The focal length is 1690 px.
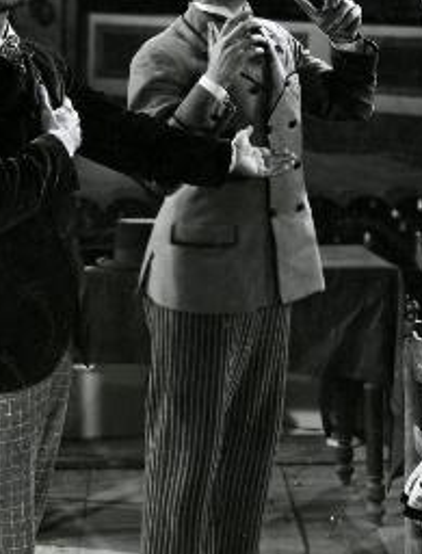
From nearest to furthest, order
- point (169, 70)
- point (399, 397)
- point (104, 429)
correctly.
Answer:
1. point (169, 70)
2. point (399, 397)
3. point (104, 429)

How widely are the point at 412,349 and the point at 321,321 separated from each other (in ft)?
5.15

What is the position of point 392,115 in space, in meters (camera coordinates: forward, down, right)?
(13.22, -1.27, 1.43)

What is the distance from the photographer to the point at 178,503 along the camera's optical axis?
3.83 metres

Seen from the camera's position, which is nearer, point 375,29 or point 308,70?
point 308,70

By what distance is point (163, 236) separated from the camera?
3.83 m

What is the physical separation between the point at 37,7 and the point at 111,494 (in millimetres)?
9389

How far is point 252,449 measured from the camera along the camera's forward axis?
3988mm

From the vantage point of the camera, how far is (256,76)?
12.6 feet

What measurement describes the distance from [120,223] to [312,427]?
1.47m

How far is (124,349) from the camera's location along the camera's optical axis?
16.9 ft

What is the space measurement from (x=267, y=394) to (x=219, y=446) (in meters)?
0.17

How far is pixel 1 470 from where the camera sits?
309 centimetres

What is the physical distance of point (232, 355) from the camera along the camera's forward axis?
384cm

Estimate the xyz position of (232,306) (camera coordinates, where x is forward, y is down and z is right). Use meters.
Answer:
(3.76, 0.06, 0.05)

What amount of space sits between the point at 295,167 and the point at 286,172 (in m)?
0.03

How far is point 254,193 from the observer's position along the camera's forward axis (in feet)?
12.5

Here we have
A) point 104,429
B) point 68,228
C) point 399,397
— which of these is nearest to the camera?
point 68,228

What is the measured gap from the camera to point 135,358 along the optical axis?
16.9ft

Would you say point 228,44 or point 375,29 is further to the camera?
point 375,29

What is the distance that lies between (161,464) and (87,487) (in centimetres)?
169

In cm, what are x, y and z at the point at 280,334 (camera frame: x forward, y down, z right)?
(392, 13, 16)
